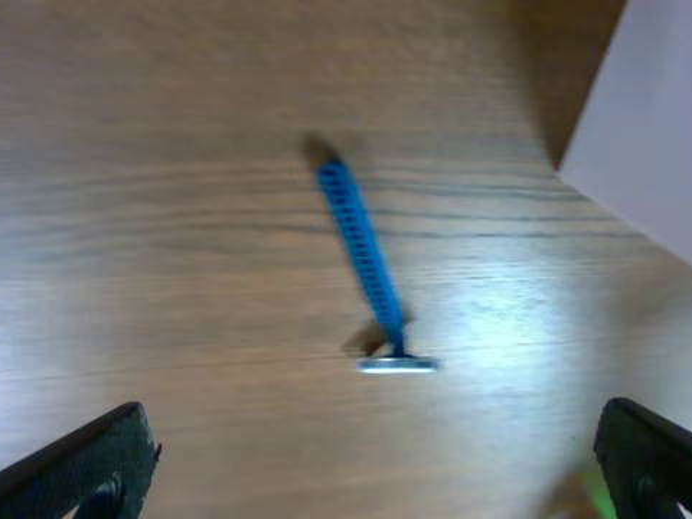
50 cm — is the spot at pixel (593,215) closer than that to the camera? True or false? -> True
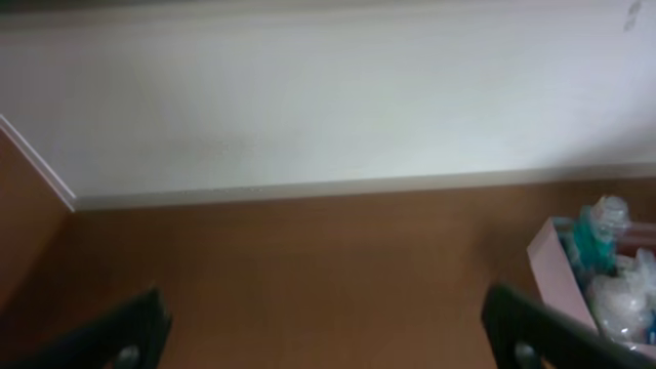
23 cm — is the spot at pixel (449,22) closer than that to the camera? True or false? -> False
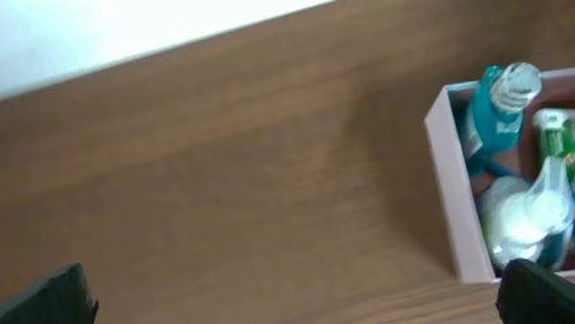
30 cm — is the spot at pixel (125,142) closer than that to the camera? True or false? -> False
